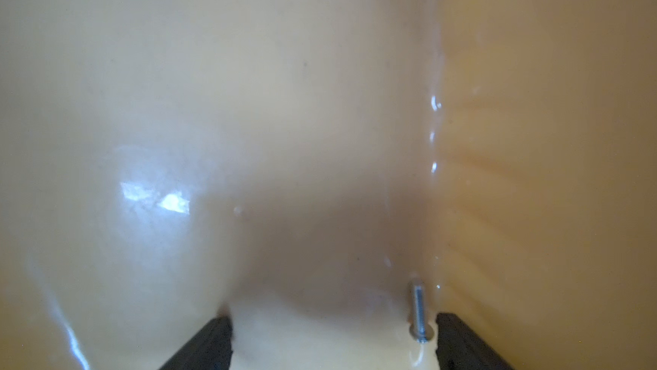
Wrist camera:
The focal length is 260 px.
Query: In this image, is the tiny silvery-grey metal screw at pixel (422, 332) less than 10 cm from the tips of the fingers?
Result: Yes.
